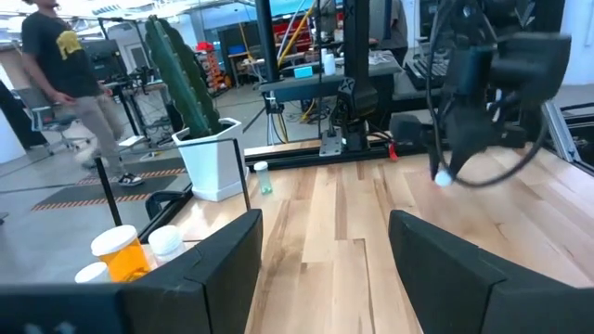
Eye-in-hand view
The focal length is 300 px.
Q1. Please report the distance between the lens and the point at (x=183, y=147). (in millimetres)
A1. 572 mm

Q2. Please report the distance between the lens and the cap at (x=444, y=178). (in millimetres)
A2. 482 mm

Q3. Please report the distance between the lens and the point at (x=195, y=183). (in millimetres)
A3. 620 mm

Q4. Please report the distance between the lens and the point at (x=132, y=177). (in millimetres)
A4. 3053 mm

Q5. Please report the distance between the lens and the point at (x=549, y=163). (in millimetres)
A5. 524 mm

